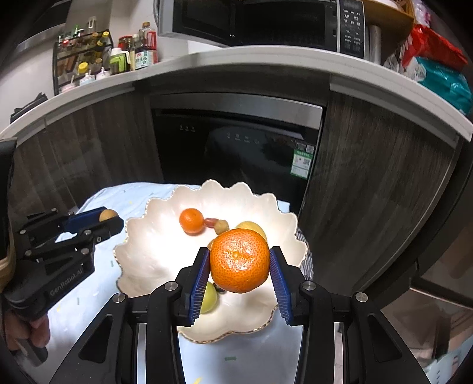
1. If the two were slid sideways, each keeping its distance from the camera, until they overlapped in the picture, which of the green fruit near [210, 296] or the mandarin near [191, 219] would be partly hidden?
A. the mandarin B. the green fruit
A. the mandarin
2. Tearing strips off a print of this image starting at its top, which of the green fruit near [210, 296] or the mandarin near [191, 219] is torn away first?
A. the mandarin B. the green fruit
A. the mandarin
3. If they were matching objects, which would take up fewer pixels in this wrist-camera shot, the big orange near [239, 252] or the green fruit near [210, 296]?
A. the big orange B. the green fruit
B. the green fruit
